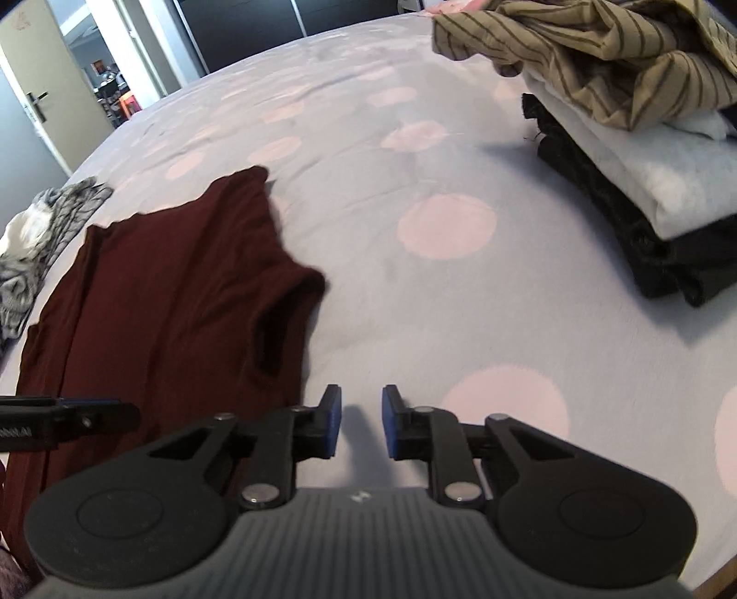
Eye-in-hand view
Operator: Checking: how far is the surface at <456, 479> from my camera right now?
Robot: Looks like 6.1 cm.
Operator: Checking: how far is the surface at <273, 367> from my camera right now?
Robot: Looks like 19.5 cm.
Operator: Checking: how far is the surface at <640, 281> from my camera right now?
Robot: Looks like 16.6 cm.
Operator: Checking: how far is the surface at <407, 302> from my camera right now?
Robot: Looks like 21.3 cm.
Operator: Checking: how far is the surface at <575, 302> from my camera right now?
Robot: Looks like 18.4 cm.
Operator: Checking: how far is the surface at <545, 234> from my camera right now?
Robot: Looks like 21.9 cm.
